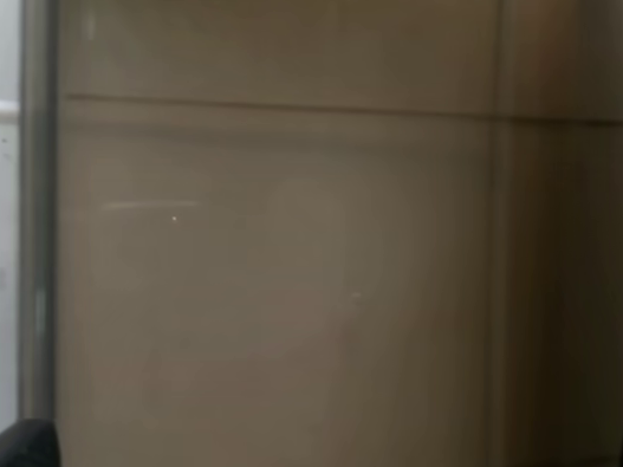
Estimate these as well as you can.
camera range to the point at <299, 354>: 251mm
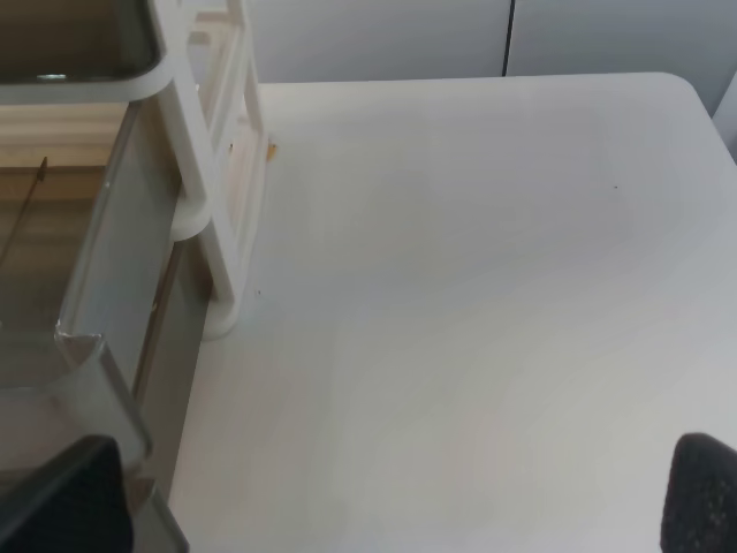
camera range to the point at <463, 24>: 697mm
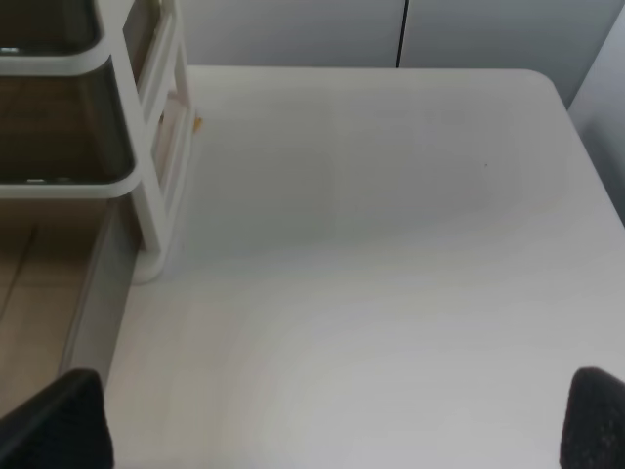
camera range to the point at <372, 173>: 533mm
